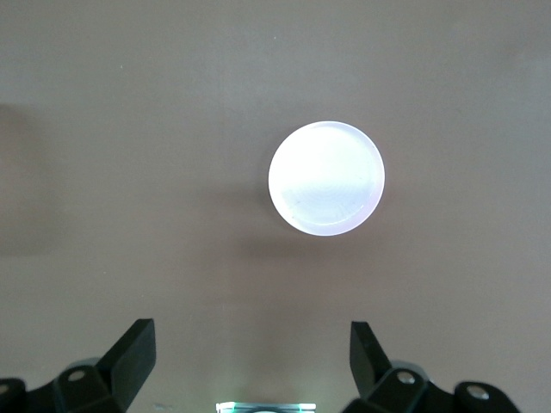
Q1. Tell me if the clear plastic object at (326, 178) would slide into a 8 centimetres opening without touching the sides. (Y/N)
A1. N

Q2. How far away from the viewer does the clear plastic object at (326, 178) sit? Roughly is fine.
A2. 55 centimetres

